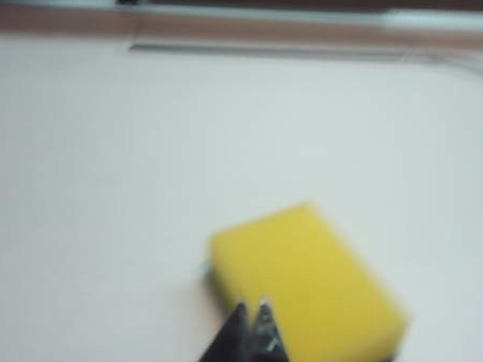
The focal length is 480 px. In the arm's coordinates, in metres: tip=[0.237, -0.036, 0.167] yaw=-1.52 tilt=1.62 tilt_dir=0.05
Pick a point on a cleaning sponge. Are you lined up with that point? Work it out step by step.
Cleaning sponge: at (308, 291)
Going straight down, the gripper lands: below the image
Offset right in the image ~ 0.025 m
Offset up in the image ~ 0.123 m
Image right, in the arm's axes = (cos(yaw), sin(yaw)) = (cos(-1.52), sin(-1.52)) = (0.051, -0.999)
Image up, in the arm's axes = (-sin(yaw), cos(yaw)) = (0.999, 0.051)
Move = offset right * image right + offset up * image up = 0.025 * (0.051, -0.999) + 0.123 * (0.999, 0.051) = (0.124, -0.019) m
Target = tip + move = (0.237, -0.036) + (0.124, -0.019) = (0.361, -0.055) m
Distance to move = sqrt(0.124**2 + (-0.019)**2) = 0.125 m
Lined up (within 0.02 m)? 0.125 >= 0.02, so no
